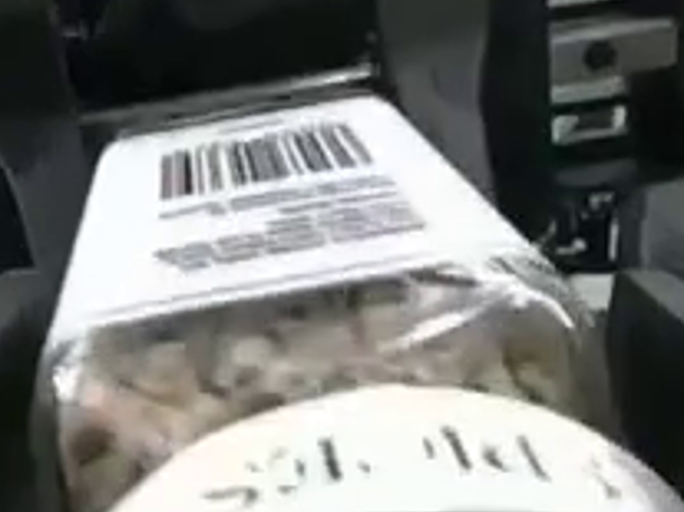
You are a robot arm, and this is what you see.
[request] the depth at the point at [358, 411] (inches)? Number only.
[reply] 2.7
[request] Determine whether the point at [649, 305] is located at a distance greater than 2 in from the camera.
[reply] Yes
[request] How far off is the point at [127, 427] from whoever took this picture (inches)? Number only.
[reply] 3.0
